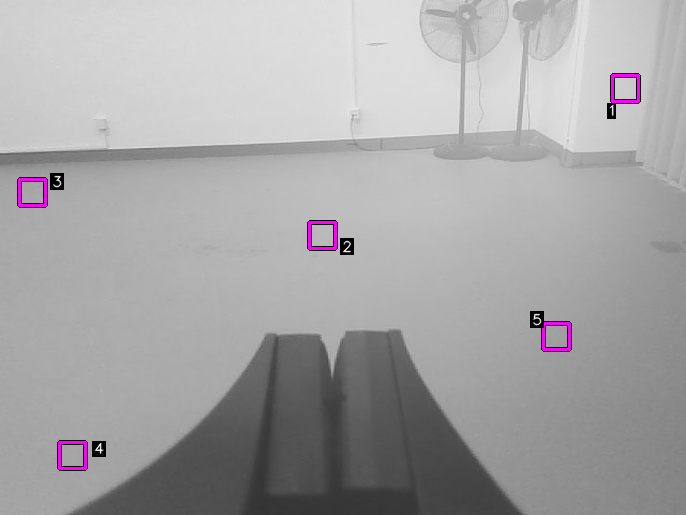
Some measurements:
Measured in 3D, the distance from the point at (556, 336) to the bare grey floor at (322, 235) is 1.2 metres.
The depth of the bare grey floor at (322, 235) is 2.6 metres.
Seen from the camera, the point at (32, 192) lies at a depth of 3.6 metres.
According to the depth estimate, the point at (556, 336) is 1.7 metres from the camera.
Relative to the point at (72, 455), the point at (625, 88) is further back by 1.9 metres.
